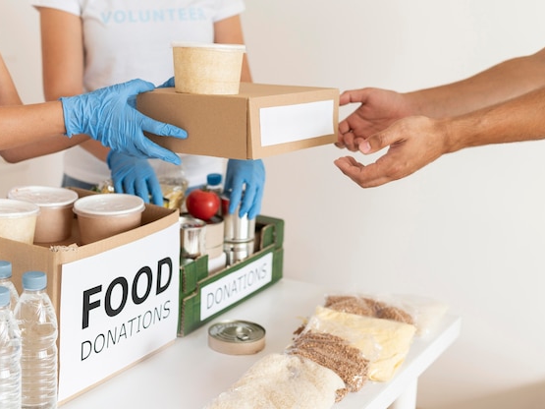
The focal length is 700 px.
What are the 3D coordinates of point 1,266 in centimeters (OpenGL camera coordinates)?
(-40, -9, -102)

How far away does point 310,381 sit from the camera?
1171 mm

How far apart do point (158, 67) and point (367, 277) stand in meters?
1.30

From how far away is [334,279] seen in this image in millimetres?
2881

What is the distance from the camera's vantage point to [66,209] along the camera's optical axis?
1.38 meters

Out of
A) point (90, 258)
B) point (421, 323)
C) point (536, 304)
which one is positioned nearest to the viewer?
point (90, 258)

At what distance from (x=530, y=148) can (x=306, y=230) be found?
3.13ft

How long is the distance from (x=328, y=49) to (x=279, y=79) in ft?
0.80

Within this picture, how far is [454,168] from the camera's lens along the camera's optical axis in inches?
99.7

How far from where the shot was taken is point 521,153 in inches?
94.4

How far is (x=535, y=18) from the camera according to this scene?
7.62 feet

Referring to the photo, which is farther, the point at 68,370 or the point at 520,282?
the point at 520,282

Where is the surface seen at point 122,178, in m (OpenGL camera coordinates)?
(-0.37, 0.06, -1.69)

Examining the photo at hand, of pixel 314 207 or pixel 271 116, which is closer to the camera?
pixel 271 116

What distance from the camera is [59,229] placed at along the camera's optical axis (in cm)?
138

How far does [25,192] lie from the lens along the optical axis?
143 centimetres

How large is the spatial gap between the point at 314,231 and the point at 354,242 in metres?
0.18

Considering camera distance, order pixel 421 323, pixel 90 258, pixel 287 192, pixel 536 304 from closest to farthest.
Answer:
pixel 90 258
pixel 421 323
pixel 536 304
pixel 287 192

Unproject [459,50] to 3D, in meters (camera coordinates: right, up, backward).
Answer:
(0.66, 0.54, -2.47)

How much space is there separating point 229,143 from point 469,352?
1650 millimetres

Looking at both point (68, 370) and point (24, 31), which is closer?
point (68, 370)

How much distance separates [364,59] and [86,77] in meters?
1.10

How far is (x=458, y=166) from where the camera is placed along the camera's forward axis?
2.52m
